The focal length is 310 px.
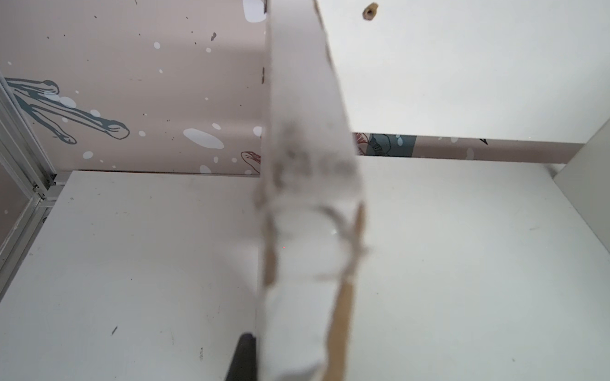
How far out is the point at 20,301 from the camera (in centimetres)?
34.5

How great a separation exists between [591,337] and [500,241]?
48mm

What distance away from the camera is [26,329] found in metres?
0.33

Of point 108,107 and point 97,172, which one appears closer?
point 108,107

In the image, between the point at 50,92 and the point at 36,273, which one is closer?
the point at 36,273

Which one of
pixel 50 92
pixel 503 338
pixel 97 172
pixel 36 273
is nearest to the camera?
pixel 503 338

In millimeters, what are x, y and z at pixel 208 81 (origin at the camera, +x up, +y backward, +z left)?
(147, -424, 138)

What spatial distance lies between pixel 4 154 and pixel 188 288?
0.33m

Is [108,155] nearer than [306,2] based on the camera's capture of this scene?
No

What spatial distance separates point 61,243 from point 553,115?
1.702 ft

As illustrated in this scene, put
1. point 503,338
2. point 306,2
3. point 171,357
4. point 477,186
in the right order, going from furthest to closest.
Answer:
point 171,357, point 477,186, point 503,338, point 306,2

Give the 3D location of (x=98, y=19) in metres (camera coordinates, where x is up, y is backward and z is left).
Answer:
(0.194, -0.347, 0.250)

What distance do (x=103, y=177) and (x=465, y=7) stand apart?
517 mm

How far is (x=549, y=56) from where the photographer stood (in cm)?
14.3

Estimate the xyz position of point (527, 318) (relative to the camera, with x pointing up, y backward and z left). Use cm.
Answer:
(-5.3, -14.8, -9.8)

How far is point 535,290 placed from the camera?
157 millimetres

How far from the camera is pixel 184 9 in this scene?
35.6 centimetres

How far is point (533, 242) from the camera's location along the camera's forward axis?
0.572 ft

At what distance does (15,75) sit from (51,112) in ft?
0.19

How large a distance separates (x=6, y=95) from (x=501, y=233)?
57.2cm

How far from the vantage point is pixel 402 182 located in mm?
189

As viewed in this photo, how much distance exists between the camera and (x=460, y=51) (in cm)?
13.7

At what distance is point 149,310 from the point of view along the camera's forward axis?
361 mm
